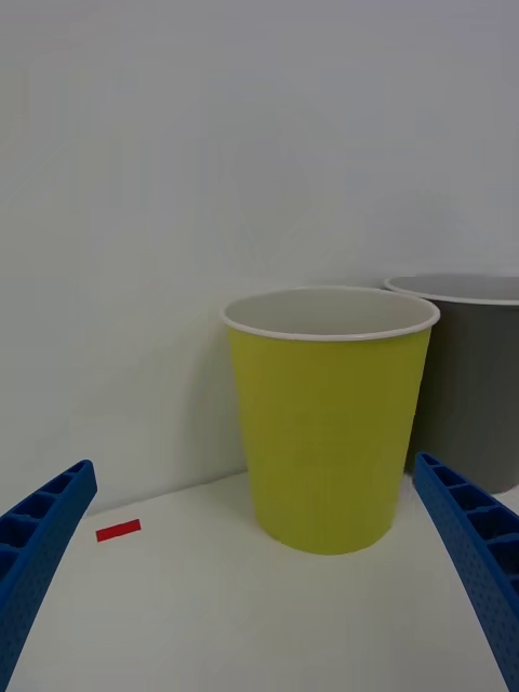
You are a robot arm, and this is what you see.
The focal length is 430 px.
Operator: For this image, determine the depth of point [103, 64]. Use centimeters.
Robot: 37.2 cm.
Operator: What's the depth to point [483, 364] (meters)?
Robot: The depth is 0.430 m.
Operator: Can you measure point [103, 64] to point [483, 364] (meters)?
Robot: Estimated: 0.458 m.
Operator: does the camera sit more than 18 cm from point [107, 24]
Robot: Yes.
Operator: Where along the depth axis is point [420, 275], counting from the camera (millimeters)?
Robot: Estimated at 573 mm.
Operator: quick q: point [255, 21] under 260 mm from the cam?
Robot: No.
